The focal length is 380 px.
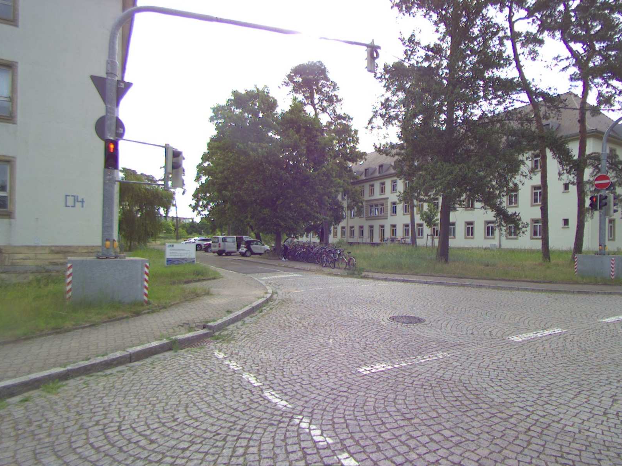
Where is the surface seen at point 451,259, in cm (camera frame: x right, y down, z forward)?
(796, 145, 2134)

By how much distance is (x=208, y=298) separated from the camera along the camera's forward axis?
9.21 meters

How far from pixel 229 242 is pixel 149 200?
7.88 metres

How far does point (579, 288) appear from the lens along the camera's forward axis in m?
12.6

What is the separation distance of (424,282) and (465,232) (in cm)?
3902

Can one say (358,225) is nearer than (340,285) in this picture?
No

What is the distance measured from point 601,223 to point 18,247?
46.0 m

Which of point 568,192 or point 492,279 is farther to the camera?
point 568,192

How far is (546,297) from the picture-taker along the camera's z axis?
10030 millimetres

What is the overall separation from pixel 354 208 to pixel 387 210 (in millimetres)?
5528

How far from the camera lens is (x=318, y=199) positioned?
3058 cm

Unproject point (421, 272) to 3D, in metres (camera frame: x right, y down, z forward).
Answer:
(4.71, 1.63, 16.13)

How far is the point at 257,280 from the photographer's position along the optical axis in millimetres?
13959

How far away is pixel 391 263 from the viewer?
18.6 metres

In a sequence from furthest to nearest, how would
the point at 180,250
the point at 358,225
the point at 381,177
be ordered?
1. the point at 358,225
2. the point at 381,177
3. the point at 180,250

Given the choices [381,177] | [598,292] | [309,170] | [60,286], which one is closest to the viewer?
[60,286]

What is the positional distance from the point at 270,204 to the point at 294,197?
351 centimetres

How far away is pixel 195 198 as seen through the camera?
56612 millimetres

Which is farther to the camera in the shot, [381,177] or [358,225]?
[358,225]

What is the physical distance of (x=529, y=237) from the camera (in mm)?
40848

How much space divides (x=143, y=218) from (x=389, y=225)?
126 feet

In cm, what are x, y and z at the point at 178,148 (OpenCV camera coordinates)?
(-312, -192, 923)

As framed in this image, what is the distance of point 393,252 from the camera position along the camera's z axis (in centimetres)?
2326
